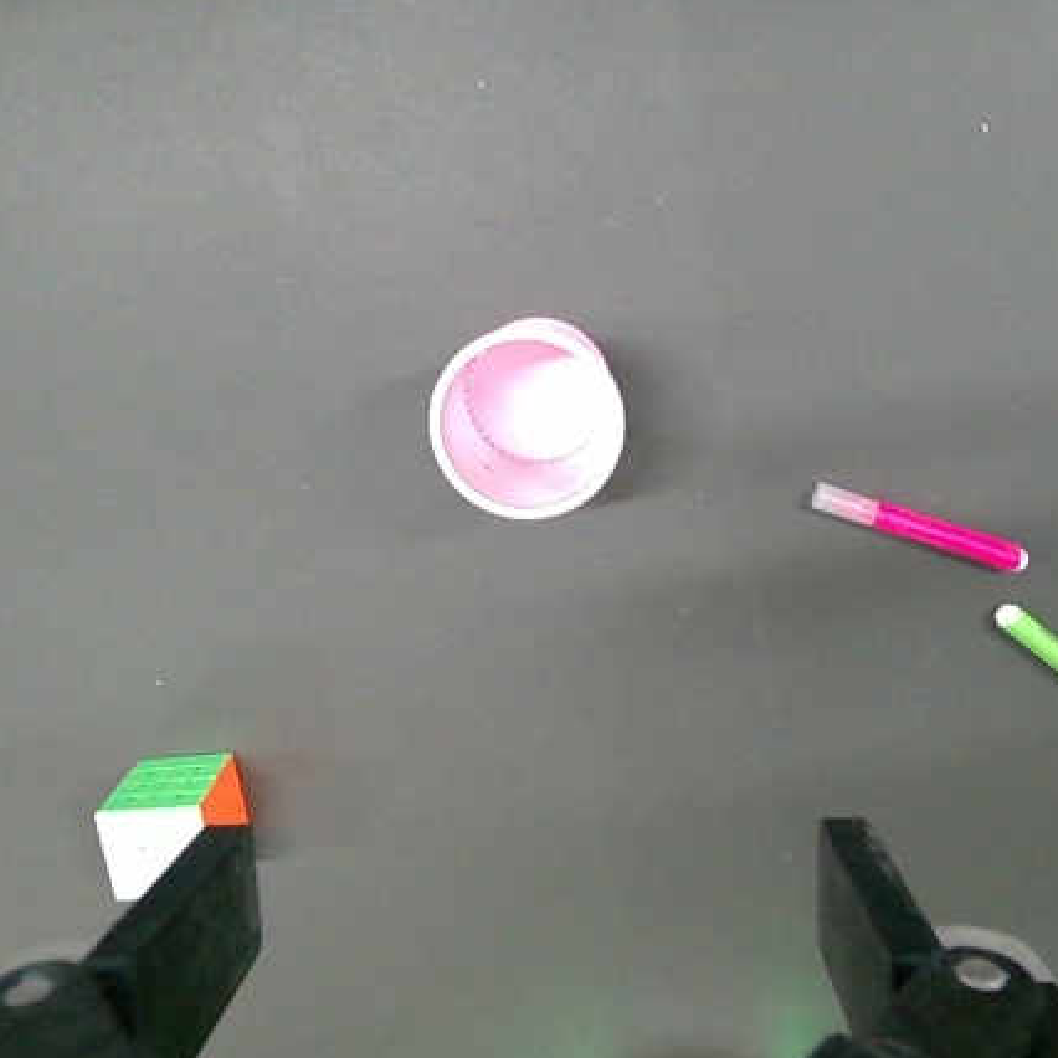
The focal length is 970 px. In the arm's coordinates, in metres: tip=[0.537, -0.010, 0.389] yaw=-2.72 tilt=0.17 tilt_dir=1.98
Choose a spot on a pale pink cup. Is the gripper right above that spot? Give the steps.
Pale pink cup: pixel (527, 418)
Going straight down, the gripper lands at: (581, 485)
Error right in the picture ≈ -0.031 m
Error up in the picture ≈ 0.022 m
Picture right, in the arm's axes = (cos(yaw), sin(yaw)) = (cos(-2.72), sin(-2.72)) = (-0.912, -0.409)
Picture up, in the arm's axes = (-sin(yaw), cos(yaw)) = (0.409, -0.912)
Move = error right · picture right + error up · picture up = -0.031 · (-0.912, -0.409) + 0.022 · (0.409, -0.912) = (0.037, -0.007) m
New position = tip + move = (0.537, -0.010) + (0.037, -0.007) = (0.574, -0.017) m
Distance to move = √(0.037² + (-0.007)²) = 0.038 m
Lined up (within 0.02 m)? 0.038 ≥ 0.02, so no
